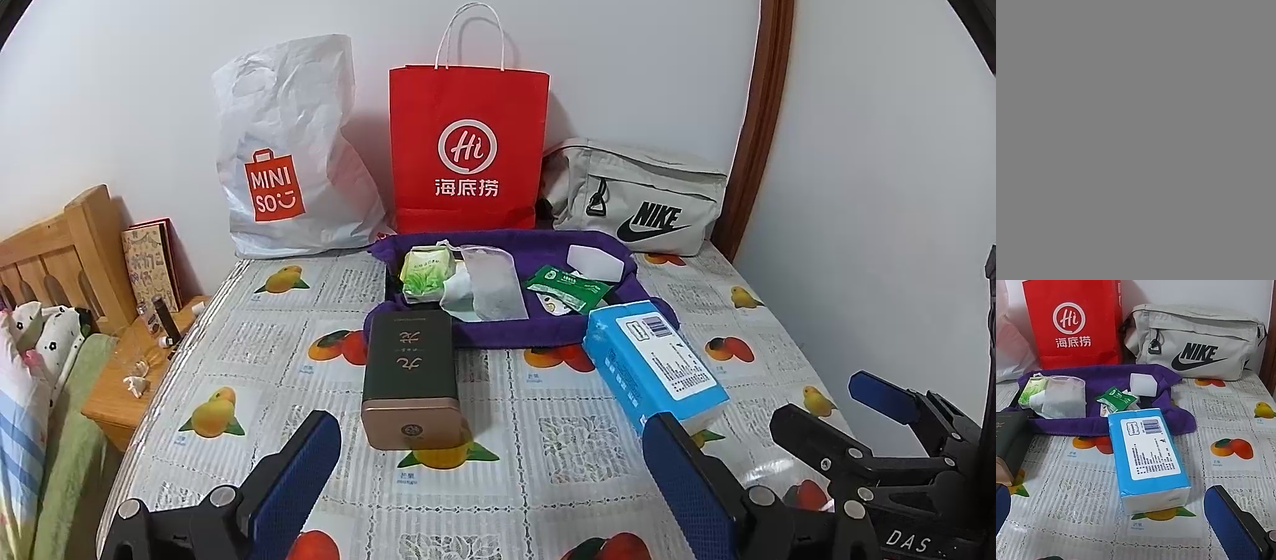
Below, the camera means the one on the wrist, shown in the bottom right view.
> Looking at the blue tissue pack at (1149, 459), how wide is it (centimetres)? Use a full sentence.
The blue tissue pack at (1149, 459) measures 8.8 cm across.
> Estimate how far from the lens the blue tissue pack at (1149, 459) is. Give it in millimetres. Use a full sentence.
From the viewpoint of this photo, the blue tissue pack at (1149, 459) is 294 mm away.
